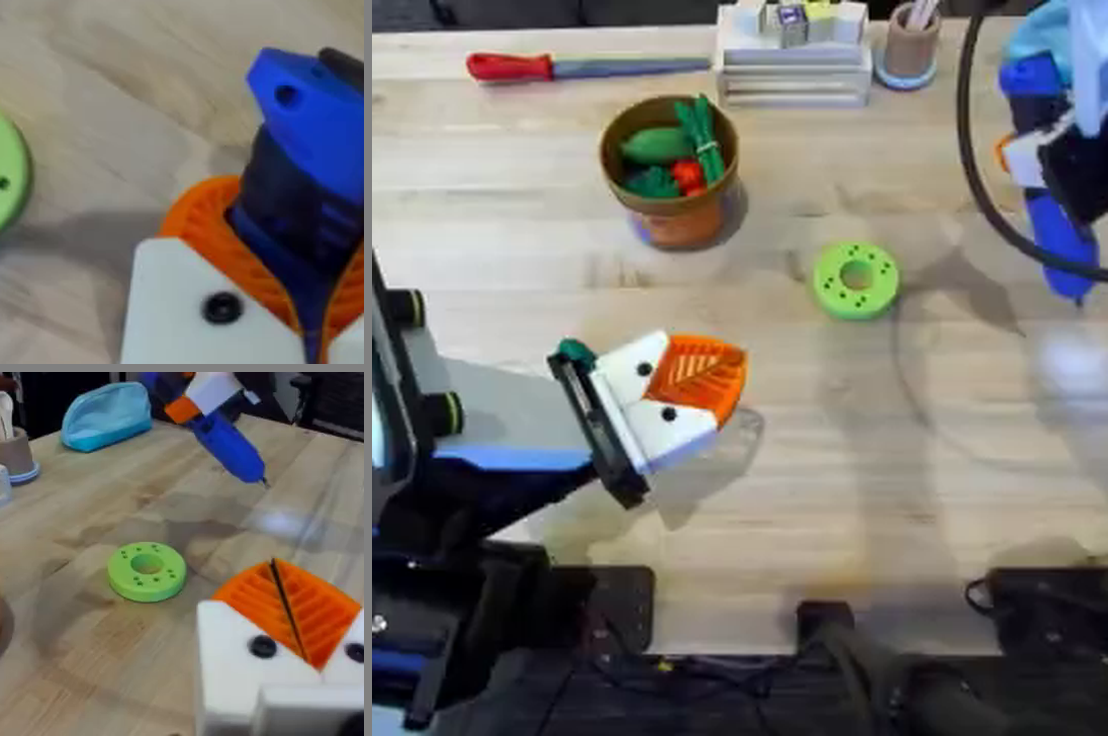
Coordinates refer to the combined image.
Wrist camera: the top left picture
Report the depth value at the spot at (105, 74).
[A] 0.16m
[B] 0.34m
[B]
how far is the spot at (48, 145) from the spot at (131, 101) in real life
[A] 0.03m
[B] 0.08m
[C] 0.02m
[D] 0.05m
[D]
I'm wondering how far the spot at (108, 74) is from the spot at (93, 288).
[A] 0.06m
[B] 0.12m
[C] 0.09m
[B]
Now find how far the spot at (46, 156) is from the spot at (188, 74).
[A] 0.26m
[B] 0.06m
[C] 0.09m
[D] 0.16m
[C]
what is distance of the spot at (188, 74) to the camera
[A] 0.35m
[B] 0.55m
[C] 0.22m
[A]
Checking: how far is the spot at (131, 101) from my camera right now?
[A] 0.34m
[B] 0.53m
[A]
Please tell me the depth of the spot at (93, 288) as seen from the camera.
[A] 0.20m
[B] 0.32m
[B]
